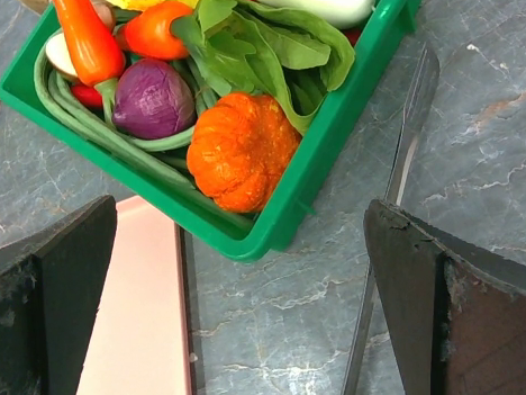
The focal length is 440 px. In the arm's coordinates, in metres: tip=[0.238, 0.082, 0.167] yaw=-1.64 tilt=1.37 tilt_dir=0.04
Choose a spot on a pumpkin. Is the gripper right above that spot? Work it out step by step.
Pumpkin: pixel (244, 142)
Going straight down, the gripper lands at: (361, 282)
Gap right in the picture ≈ -0.041 m
Gap up in the picture ≈ 0.074 m
Picture right, in the arm's axes = (cos(yaw), sin(yaw)) = (cos(-1.64), sin(-1.64)) = (-0.069, -0.998)
Picture up, in the arm's axes = (-sin(yaw), cos(yaw)) = (0.998, -0.069)
Move = gap right × picture right + gap up × picture up = -0.041 × (-0.069, -0.998) + 0.074 × (0.998, -0.069) = (0.077, 0.036) m
New position = tip + move = (0.238, 0.082) + (0.077, 0.036) = (0.315, 0.118) m
Length of the move = √(0.077² + 0.036²) = 0.085 m
Lined up (within 0.02 m)? 0.085 ≥ 0.02, so no
